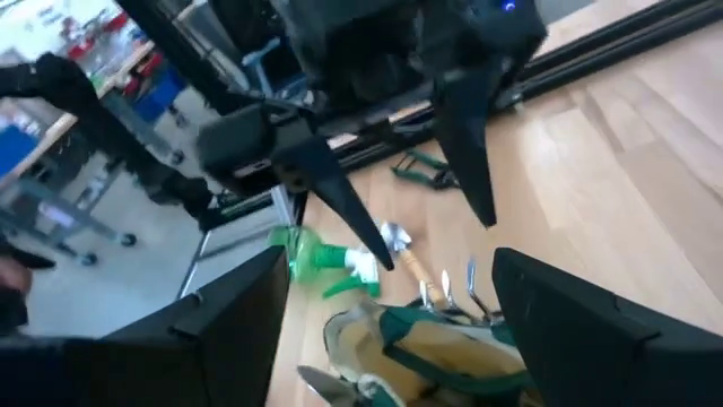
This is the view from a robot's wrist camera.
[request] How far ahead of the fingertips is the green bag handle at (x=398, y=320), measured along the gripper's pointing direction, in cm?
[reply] approximately 13 centimetres
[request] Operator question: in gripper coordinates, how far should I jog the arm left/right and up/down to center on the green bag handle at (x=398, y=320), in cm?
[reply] 2 centimetres right, 12 centimetres down
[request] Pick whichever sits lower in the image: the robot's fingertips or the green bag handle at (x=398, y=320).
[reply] the green bag handle at (x=398, y=320)
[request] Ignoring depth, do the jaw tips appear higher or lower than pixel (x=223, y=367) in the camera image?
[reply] higher
